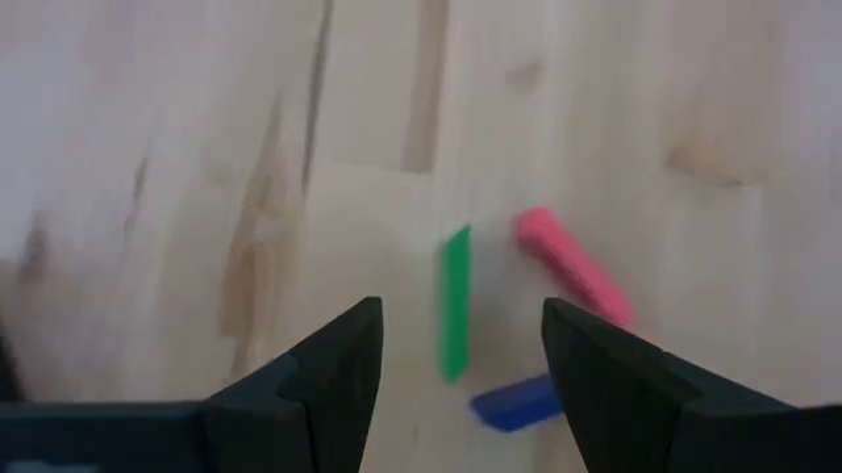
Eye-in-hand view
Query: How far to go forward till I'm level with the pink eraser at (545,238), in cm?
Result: 3.5 cm in the pointing direction.
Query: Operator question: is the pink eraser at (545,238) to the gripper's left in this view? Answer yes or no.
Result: No
